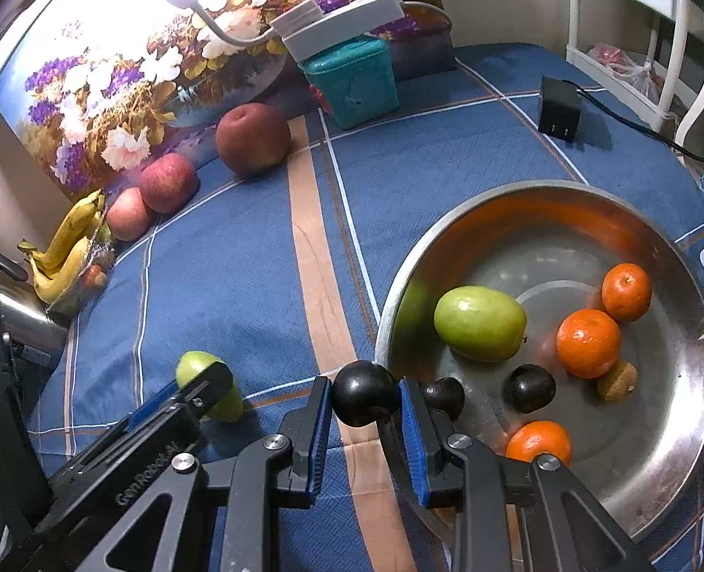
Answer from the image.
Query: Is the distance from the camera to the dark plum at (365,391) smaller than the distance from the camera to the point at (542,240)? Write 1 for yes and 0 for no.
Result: 1
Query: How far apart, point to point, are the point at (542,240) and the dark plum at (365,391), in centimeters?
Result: 15.7 cm
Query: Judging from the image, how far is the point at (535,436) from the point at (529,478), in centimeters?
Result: 6.8 cm
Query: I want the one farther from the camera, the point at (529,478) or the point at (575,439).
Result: The point at (575,439)
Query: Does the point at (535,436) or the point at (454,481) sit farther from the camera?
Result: The point at (535,436)
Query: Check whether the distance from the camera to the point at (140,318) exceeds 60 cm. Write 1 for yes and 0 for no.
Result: 0
